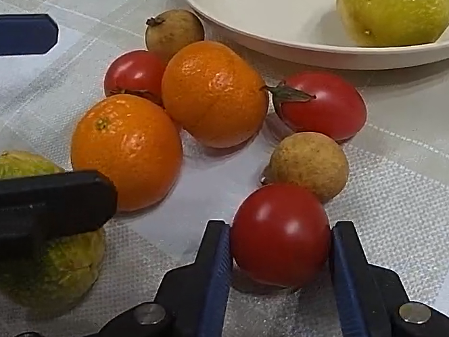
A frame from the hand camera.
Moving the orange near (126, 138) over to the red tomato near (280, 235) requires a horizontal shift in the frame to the right.
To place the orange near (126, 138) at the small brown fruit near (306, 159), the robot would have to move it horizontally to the right in the image.
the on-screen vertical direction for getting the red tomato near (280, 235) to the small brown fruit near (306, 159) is up
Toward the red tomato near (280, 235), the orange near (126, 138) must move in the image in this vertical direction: down.
